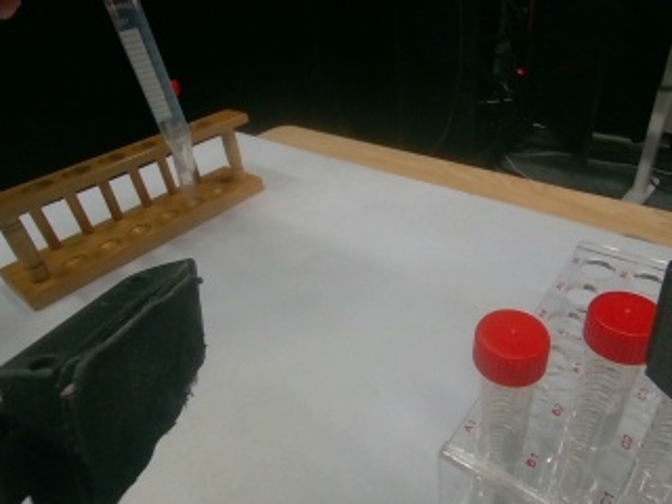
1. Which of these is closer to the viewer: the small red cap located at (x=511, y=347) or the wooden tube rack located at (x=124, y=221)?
the small red cap
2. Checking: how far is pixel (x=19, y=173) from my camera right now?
approximately 105.0 cm
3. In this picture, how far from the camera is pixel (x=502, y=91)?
approximately 180.6 cm
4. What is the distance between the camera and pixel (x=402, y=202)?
approximately 45.2 cm
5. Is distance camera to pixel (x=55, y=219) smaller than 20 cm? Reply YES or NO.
NO
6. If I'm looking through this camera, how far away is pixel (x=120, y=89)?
approximately 118.5 cm
